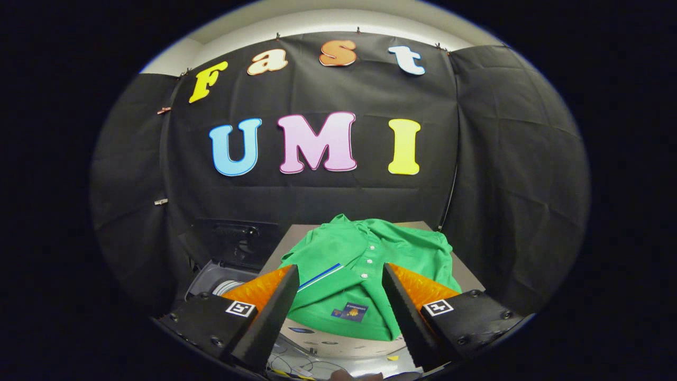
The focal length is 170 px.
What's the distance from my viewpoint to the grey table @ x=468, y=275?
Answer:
The grey table @ x=468, y=275 sits about 23.6 cm away.
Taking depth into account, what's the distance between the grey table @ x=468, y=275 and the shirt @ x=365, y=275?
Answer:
21.3 cm or so.
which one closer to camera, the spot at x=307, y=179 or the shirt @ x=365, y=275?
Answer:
The shirt @ x=365, y=275 is nearer the lens.
